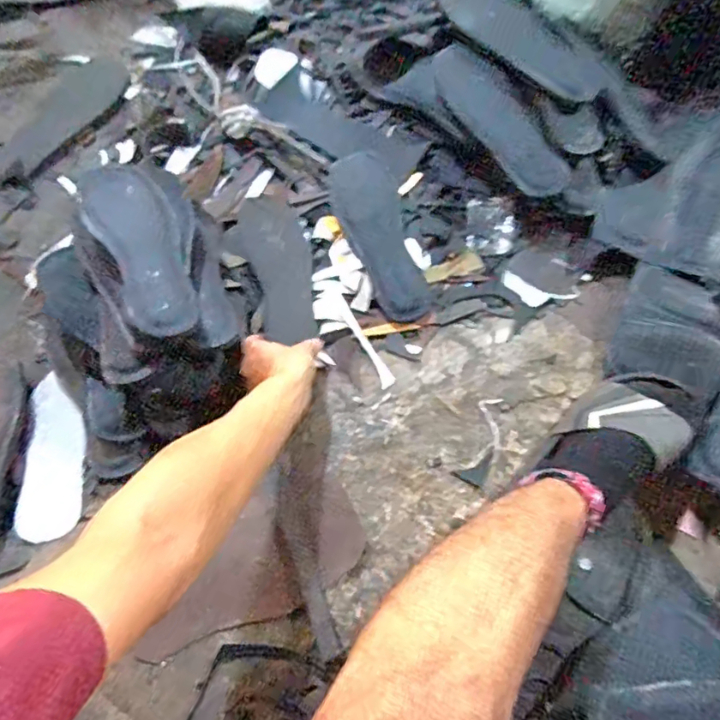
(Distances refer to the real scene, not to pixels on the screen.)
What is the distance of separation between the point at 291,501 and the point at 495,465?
22.8cm

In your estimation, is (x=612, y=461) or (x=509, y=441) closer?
(x=612, y=461)

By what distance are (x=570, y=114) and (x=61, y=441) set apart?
76.1 cm

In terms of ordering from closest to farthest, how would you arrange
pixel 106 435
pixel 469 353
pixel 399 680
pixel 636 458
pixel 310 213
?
1. pixel 399 680
2. pixel 636 458
3. pixel 106 435
4. pixel 469 353
5. pixel 310 213

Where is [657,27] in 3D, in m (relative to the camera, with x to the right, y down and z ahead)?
(0.438, -0.490, 0.789)

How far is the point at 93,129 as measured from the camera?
0.79 metres

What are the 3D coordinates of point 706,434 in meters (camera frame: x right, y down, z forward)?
(0.376, 0.080, 0.582)

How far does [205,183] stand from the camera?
0.76 meters

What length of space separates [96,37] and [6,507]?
72.9 centimetres

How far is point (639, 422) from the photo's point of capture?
55.4 centimetres

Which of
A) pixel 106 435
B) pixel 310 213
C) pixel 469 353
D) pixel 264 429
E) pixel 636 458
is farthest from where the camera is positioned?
pixel 310 213

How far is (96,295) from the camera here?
60.0cm

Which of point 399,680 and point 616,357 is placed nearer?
point 399,680

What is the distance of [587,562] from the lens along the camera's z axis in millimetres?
552

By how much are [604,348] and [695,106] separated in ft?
1.37

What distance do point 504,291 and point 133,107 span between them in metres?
0.62

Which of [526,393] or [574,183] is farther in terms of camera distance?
[574,183]

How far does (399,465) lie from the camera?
0.59 metres

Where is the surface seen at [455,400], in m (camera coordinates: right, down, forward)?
(0.110, 0.047, 0.619)

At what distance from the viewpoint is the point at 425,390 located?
629mm

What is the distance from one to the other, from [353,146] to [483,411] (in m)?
0.42

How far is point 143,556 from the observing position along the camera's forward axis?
308 millimetres

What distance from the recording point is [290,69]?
0.81m
